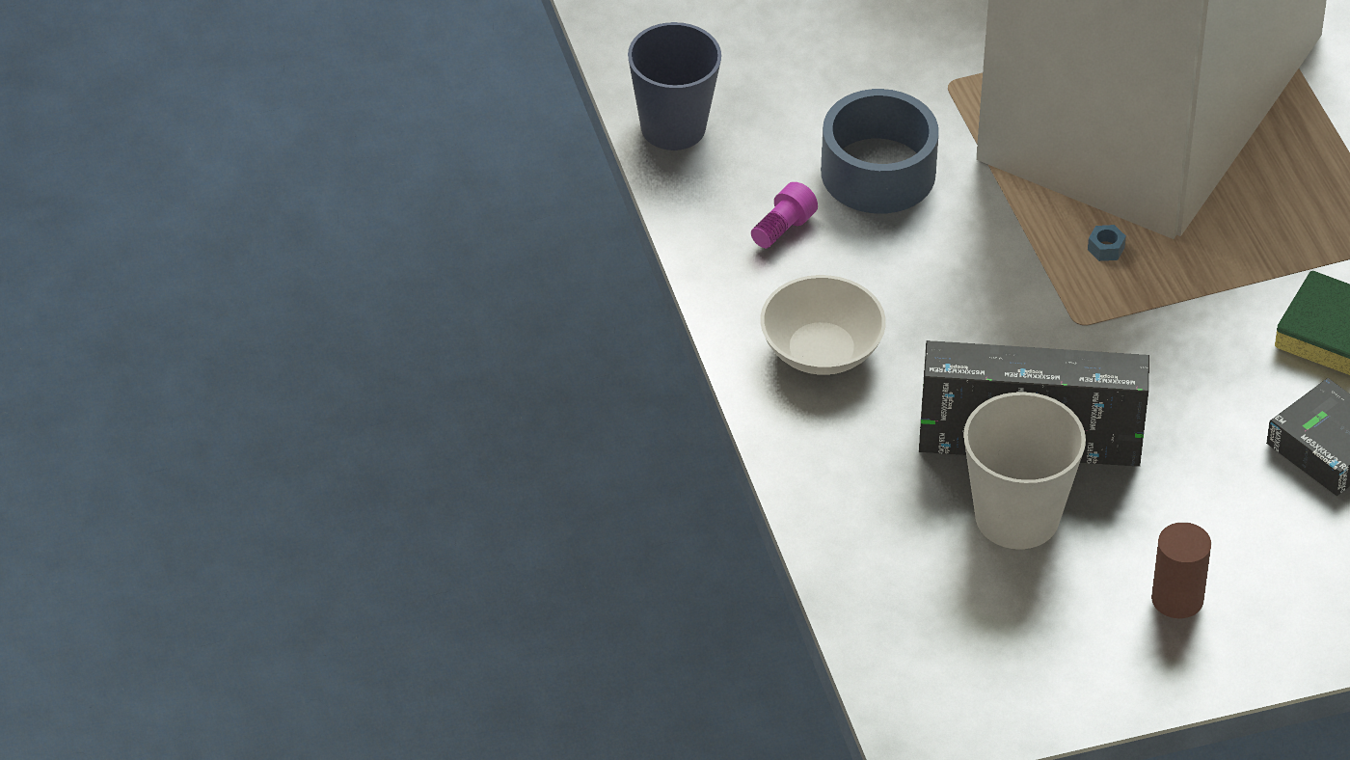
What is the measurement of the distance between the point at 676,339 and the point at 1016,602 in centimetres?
122.5

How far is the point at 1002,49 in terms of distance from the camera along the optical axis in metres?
4.25

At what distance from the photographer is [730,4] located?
175.79 inches

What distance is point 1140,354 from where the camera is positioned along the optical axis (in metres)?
4.09

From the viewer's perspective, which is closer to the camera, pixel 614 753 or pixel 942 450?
pixel 942 450

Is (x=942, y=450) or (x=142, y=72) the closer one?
(x=942, y=450)

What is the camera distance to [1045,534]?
4.07m

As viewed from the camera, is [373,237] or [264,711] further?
[373,237]

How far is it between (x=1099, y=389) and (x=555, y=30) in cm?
64.5

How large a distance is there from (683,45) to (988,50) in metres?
0.25

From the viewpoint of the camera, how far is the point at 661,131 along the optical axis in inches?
170.62

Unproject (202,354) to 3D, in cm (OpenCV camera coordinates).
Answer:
(-44.9, -2.4, 520.0)

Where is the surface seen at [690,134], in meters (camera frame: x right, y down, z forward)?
(0.013, -0.195, 4.340)

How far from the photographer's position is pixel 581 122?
213.22 inches

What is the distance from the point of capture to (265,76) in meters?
5.45

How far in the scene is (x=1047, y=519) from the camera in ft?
13.29

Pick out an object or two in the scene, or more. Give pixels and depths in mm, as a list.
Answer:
- bowl [823,323]: 4221 mm
- box [1316,435]: 4119 mm

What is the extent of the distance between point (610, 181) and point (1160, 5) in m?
1.31
